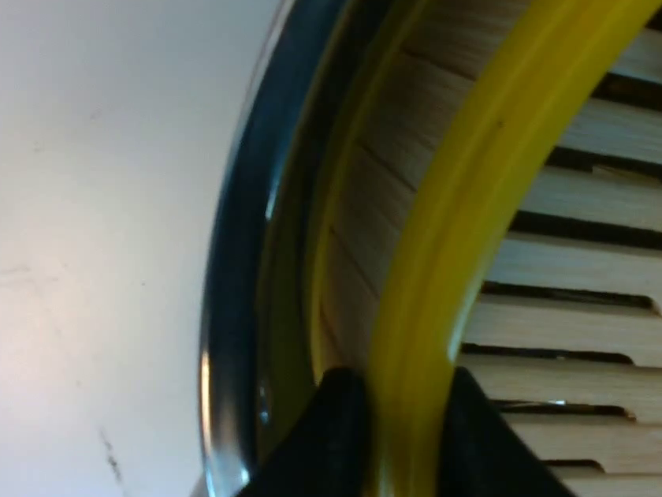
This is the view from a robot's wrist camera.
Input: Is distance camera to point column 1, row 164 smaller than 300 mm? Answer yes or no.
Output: yes
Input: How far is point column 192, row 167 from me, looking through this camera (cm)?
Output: Roughly 15.9 cm.
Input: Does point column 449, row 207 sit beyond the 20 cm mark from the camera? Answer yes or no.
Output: no
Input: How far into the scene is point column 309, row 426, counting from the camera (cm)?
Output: It's roughly 9.5 cm from the lens.
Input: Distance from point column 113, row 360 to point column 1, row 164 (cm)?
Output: Around 5.1 cm, point to point.
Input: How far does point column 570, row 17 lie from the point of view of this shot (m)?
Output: Maybe 0.075 m.
